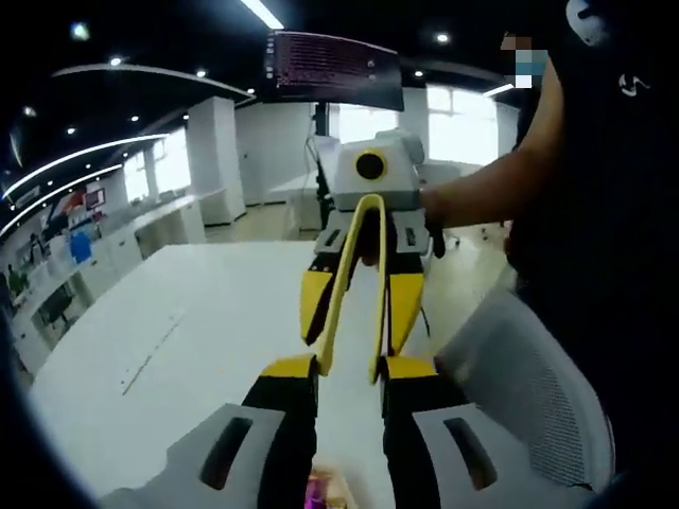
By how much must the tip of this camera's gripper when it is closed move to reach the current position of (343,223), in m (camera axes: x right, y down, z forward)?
(0.000, -0.081, 0.068)

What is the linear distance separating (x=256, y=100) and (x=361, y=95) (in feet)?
15.041

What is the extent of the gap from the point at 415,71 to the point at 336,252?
15.794ft

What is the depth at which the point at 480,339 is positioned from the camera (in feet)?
0.879

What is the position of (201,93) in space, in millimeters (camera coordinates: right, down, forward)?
(-2722, -3083, 2655)

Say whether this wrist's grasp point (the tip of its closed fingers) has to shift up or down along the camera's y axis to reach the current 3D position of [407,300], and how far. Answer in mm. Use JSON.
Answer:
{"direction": "up", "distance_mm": 28}

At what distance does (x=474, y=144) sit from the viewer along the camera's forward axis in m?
3.894

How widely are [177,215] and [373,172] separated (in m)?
3.087

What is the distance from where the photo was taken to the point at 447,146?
4.058m

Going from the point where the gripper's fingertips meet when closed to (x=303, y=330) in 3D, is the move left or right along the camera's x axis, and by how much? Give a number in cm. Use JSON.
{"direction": "left", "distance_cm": 2.1}

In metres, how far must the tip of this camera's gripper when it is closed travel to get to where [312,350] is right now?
0.281

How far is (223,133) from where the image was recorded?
10.466ft

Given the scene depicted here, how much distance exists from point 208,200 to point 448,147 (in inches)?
194.31

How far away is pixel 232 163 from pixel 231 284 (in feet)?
13.126

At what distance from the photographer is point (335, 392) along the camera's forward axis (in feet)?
0.966

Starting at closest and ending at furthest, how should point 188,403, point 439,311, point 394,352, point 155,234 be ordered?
point 394,352
point 188,403
point 439,311
point 155,234

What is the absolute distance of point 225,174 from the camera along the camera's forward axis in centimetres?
345.4

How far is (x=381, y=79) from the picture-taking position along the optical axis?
2.433 ft

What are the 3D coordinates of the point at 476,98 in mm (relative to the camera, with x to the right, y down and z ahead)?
(2887, -3550, 3369)

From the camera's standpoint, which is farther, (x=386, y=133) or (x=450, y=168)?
(x=450, y=168)

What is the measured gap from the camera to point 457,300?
1.702 metres

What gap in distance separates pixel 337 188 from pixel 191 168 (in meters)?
4.681

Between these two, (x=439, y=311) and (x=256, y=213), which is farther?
(x=256, y=213)

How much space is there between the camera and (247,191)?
4596 millimetres

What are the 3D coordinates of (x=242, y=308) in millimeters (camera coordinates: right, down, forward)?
(-248, 118, 486)

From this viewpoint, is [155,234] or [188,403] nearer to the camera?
[188,403]

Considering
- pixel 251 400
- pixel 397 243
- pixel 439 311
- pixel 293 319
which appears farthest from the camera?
pixel 439 311
